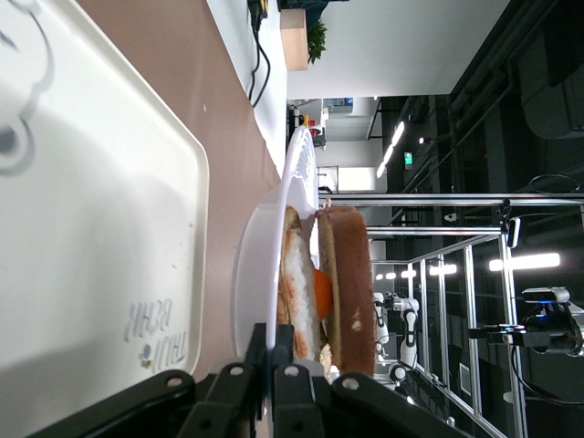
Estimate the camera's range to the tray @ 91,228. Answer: Roughly 241 millimetres.
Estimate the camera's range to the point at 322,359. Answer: Roughly 204 millimetres.
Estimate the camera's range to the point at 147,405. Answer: Roughly 98 millimetres.
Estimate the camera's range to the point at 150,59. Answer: Roughly 325 millimetres.
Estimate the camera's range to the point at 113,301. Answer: Roughly 266 millimetres.
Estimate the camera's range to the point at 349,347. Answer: Roughly 182 millimetres.
